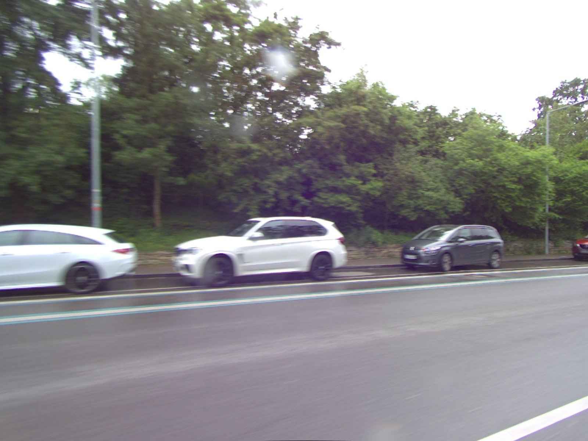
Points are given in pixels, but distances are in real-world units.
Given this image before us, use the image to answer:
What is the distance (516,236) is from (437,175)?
7598 mm

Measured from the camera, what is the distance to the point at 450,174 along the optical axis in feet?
59.1

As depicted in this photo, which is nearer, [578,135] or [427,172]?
[427,172]

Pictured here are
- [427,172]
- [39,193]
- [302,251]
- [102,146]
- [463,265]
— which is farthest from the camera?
[427,172]

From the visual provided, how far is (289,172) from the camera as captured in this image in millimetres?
14059

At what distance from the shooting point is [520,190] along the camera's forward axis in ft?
57.7

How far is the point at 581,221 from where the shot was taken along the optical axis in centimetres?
2596

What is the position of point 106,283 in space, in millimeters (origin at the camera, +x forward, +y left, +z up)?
(8447, 4284, -1397)

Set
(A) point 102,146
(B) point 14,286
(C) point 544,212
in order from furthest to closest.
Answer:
(C) point 544,212 > (A) point 102,146 > (B) point 14,286

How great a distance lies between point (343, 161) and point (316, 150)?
2.74 m

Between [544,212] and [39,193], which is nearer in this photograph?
[39,193]

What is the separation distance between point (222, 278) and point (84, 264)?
298 centimetres

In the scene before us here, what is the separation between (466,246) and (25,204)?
16.4 metres

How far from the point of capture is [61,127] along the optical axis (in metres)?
11.7

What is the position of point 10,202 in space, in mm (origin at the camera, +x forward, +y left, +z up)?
(13842, 10487, 632)

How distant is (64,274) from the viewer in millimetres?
7788

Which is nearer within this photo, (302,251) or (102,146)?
(302,251)

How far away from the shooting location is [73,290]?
25.9ft

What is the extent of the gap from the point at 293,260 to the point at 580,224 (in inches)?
1046

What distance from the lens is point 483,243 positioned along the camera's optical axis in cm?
1366

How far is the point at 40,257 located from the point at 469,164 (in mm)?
16667

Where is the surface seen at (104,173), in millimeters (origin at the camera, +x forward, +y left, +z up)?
(14429, 7386, 1767)

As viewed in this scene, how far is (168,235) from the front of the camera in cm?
1395
